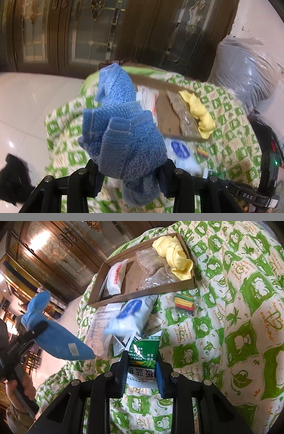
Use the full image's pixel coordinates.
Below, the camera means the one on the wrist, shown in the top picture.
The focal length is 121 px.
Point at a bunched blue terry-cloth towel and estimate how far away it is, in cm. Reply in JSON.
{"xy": [120, 133], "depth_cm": 6.2}
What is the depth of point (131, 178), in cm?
7.1
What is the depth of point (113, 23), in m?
0.80
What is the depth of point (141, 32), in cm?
83.9
